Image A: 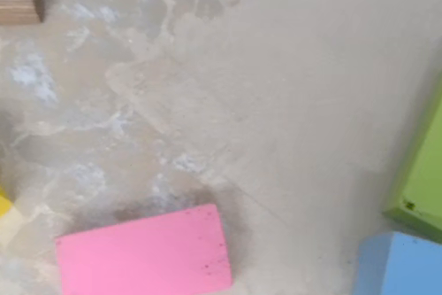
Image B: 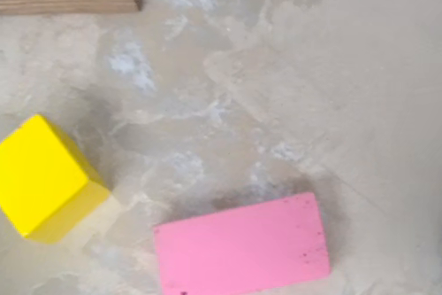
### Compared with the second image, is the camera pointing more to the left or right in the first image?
Right.

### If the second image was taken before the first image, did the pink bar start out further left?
No.

